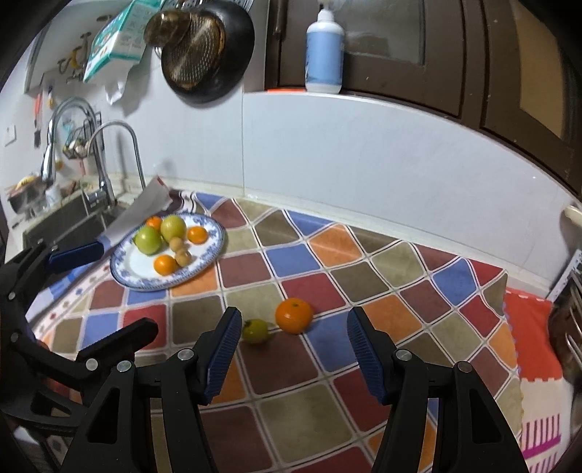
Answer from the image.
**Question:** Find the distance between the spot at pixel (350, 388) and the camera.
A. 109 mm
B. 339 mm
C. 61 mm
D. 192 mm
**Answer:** D. 192 mm

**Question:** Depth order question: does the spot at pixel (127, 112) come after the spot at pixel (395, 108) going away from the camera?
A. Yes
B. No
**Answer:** A. Yes

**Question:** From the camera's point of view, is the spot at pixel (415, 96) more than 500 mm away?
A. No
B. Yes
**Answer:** A. No

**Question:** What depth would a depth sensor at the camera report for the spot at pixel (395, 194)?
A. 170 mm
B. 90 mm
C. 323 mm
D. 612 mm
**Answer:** C. 323 mm

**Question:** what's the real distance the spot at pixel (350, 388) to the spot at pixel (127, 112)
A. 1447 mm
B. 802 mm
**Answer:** B. 802 mm

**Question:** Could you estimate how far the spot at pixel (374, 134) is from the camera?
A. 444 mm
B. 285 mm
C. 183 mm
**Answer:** B. 285 mm

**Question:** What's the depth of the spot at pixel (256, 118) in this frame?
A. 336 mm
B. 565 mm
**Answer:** A. 336 mm

